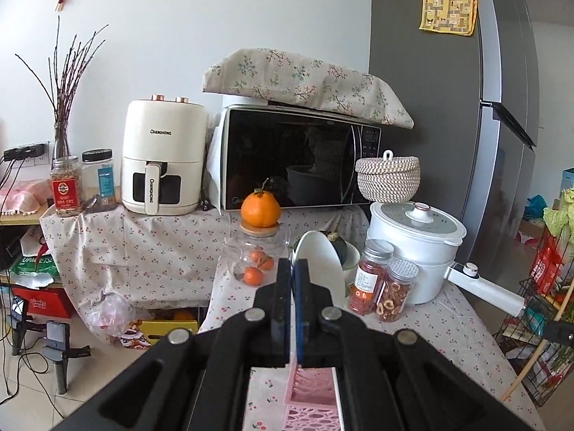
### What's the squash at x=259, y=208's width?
Approx. 73 millimeters.

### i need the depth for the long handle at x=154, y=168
Approx. 470 millimeters.

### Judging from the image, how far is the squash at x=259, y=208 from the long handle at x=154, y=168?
Approx. 254 millimeters.

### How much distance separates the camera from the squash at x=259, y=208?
Approx. 470 millimeters.

